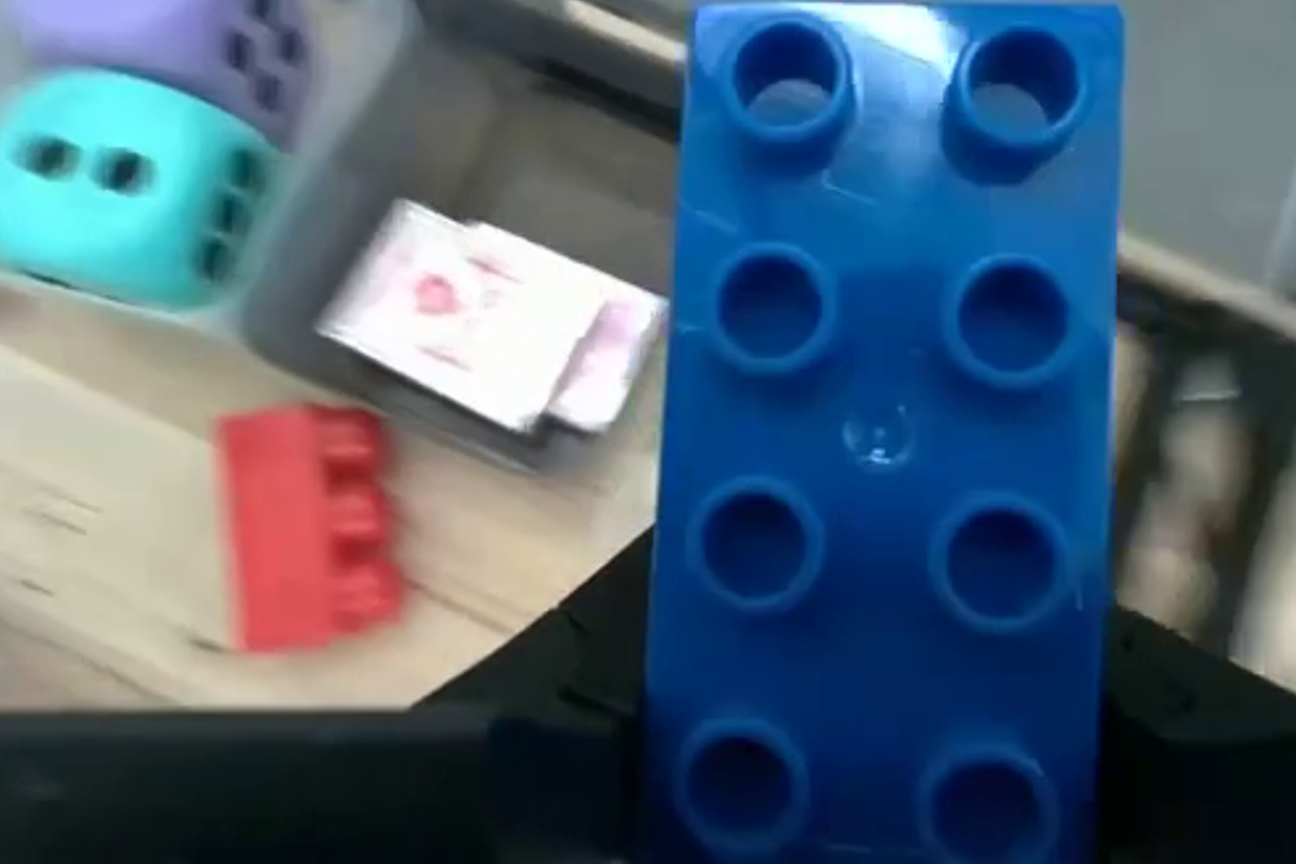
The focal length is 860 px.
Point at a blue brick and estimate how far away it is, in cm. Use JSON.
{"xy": [881, 596], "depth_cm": 6.1}
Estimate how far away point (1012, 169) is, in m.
0.063
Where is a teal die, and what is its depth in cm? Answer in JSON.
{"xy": [119, 180], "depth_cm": 31.4}
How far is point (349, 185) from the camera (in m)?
0.344
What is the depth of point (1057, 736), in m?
0.060
